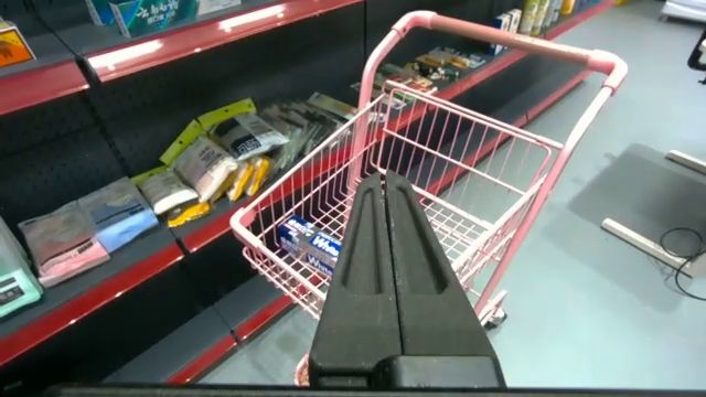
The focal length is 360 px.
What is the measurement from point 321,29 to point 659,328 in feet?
4.754

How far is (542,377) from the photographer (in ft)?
3.454

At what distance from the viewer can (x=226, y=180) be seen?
903 millimetres

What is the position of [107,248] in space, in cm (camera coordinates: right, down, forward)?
(-52.5, 10.9, 79.7)

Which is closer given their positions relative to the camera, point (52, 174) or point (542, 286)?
point (52, 174)

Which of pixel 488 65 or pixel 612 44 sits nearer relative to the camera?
pixel 488 65

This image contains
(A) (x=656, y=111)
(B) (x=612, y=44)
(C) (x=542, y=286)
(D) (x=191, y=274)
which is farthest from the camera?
(B) (x=612, y=44)

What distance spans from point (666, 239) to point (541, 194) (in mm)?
1260

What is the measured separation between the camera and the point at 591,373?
41.86 inches

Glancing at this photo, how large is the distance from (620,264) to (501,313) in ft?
1.877

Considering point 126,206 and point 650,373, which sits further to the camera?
point 650,373

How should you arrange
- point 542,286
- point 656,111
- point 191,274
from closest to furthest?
point 191,274, point 542,286, point 656,111

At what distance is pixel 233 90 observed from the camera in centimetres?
105.6

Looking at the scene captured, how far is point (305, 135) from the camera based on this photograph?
1002 mm

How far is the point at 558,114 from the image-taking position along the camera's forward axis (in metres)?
2.088

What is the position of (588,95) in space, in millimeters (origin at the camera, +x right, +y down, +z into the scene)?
(1506, -645, 2226)

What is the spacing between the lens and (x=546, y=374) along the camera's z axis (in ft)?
3.478

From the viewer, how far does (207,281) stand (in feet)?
3.597

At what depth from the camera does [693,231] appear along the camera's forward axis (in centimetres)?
141.7

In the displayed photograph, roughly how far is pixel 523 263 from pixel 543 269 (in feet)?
0.230

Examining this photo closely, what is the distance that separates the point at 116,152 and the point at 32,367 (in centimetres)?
55.9

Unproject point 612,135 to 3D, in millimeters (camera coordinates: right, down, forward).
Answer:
(1401, -336, 1880)

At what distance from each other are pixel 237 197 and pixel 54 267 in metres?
0.394
